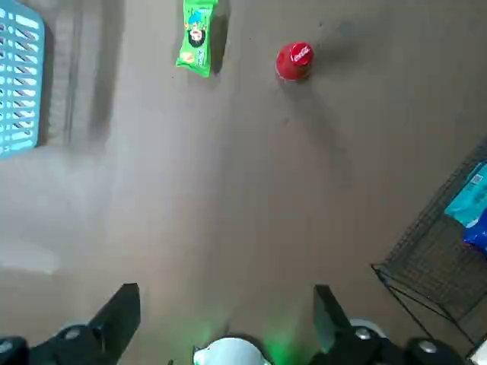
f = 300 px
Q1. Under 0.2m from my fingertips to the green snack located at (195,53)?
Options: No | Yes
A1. No

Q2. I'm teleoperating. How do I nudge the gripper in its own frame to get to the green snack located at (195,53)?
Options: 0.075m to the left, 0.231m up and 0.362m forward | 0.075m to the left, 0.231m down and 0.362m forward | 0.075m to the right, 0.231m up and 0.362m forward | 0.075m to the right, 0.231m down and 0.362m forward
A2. 0.075m to the left, 0.231m up and 0.362m forward

